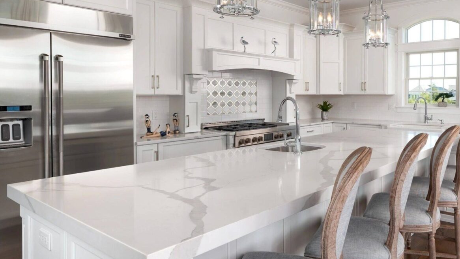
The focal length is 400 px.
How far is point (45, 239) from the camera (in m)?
1.62
